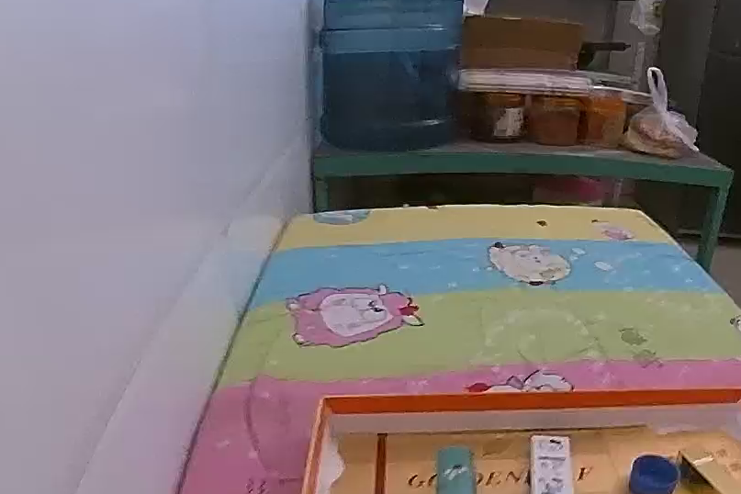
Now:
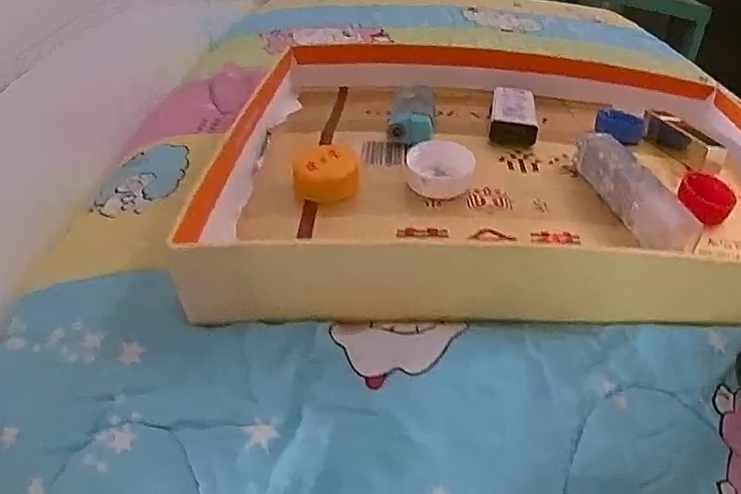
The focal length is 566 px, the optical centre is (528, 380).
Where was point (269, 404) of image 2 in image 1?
out of view
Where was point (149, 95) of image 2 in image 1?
[187, 424]
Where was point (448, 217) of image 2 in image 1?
out of view
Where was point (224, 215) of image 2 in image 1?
out of view
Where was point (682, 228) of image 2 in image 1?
out of view
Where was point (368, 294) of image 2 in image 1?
out of view
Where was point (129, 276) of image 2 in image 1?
out of view
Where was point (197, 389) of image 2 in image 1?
out of view
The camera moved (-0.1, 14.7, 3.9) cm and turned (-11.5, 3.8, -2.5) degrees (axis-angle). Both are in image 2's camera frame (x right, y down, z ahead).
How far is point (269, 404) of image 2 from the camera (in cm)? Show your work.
Same point in image 1: out of view, so can't triangulate
Depth by eye ≈ 15.4 cm
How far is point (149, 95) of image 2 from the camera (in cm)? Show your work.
Same point in image 1: (187, 424)
Lens distortion: too large to triangulate
Depth by eye ≈ 28.5 cm
